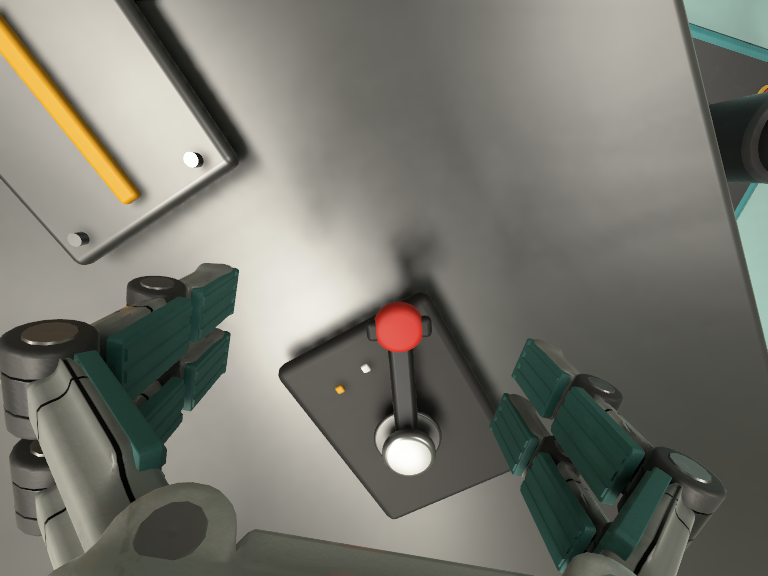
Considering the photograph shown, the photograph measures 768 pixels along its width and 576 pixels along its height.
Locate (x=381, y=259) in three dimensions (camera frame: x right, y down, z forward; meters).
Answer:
(-0.002, -0.020, 0.237)

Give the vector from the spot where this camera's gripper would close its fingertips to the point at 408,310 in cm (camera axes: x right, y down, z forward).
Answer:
(1.7, -1.6, 3.5)

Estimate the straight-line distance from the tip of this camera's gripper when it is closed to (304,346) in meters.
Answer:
0.13

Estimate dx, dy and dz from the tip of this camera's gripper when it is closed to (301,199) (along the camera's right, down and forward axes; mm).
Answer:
(-50, -86, 77)

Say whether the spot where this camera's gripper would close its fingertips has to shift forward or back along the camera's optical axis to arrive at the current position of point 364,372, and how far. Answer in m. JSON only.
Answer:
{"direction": "forward", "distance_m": 0.089}

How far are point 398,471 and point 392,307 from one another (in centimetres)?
12.1

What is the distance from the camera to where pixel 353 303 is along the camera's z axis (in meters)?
0.25

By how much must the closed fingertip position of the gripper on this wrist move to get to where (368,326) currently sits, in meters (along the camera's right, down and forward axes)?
(-0.005, -0.007, 0.038)

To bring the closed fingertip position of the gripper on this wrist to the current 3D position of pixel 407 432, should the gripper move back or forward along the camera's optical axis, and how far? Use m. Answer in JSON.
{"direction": "forward", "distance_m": 0.076}

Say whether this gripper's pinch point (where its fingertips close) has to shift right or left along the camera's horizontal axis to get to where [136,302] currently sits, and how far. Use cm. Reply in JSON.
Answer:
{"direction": "left", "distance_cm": 6.6}

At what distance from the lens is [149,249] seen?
0.767 feet

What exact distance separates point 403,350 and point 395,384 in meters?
0.04

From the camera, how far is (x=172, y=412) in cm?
10.5

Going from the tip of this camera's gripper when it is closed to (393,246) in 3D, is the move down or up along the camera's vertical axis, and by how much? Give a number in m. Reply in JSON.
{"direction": "up", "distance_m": 0.057}

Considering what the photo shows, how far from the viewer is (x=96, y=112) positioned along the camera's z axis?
18.8 cm

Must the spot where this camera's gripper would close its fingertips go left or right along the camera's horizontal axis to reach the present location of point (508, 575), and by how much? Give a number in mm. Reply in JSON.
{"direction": "right", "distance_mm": 22}

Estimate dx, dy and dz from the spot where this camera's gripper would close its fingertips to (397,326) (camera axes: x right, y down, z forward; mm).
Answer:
(11, -8, 37)

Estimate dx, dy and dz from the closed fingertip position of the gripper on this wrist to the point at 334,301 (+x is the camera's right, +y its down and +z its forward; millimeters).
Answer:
(-32, -18, 100)

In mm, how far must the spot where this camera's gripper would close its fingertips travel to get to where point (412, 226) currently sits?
111
